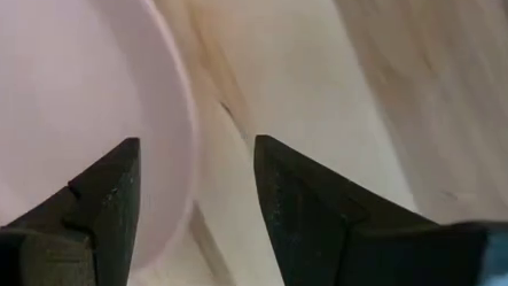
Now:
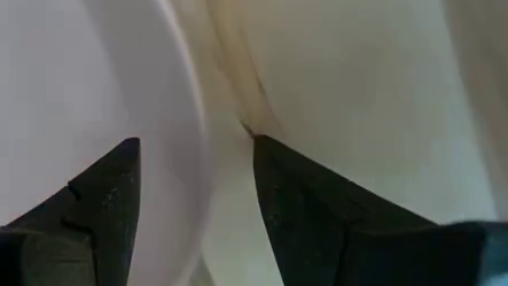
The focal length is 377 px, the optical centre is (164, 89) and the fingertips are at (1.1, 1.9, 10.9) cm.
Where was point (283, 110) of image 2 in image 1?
[250, 95]
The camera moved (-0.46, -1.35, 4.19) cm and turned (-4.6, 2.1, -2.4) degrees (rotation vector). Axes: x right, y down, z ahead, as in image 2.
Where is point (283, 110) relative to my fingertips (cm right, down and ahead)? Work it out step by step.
In image 1: (250, 95)
Lens distortion: small
With the camera's turn undone = (250, 95) rotated by (4.6, -2.1, 2.4) degrees = (236, 68)
Disparity in x = 236 - 283 = -47 px
Pixels from centre = 236 - 164 = 72 px
Depth = (focal length * move right - pixels from centre * move ahead) / disparity = (377 * (-0.46) - 72 * 4.19) / (-47) = (-173.42 - 301.68) / (-47) = -475.1 / (-47) = 10.1 cm
Right of the camera = (x - centre x) * depth / focal length = (283 - 164) * 10.1 / 377 = 3.2 cm
Down from the camera = (y - centre y) * depth / focal length = (110 - 89) * 10.1 / 377 = 0.6 cm
Offset = (right, down, depth) - fingertips = (3.2, 0.6, 10.1) - (1.1, 1.9, 10.9) = (2.1, -1.3, -0.8) cm
Between the fingers? maybe
